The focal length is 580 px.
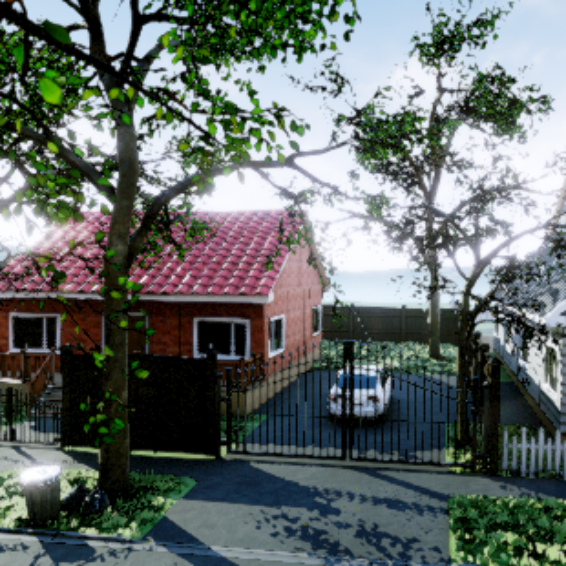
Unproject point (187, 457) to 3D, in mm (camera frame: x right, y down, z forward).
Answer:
(-2260, 4318, 14709)

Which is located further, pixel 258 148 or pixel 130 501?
pixel 130 501

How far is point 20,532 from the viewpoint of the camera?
11.0 metres

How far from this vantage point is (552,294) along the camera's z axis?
15904 millimetres

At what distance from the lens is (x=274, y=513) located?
11207 millimetres

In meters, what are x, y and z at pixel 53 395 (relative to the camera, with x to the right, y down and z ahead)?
(-7.02, 3.55, 19.28)

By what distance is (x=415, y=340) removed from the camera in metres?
35.6

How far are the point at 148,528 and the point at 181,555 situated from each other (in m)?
1.30

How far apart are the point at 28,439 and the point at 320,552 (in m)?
10.00

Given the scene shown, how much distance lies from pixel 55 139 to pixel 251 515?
7572 millimetres

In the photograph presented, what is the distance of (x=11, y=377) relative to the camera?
2021cm

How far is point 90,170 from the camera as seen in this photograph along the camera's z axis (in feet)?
42.7

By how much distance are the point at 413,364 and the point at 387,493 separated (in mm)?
16712

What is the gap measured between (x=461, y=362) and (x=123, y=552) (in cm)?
909

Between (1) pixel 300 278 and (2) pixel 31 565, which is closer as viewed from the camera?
(2) pixel 31 565

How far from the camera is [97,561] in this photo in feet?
32.1

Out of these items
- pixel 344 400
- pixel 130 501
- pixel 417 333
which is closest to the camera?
pixel 130 501

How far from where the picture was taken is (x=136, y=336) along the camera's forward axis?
69.8ft

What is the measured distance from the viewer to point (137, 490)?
499 inches

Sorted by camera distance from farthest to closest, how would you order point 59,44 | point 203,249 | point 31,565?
point 203,249 > point 31,565 > point 59,44

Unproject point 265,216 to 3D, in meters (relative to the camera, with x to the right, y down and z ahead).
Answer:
(-0.56, -2.75, 24.72)

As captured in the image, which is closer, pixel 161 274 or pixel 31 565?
pixel 31 565

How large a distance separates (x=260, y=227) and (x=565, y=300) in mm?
12823
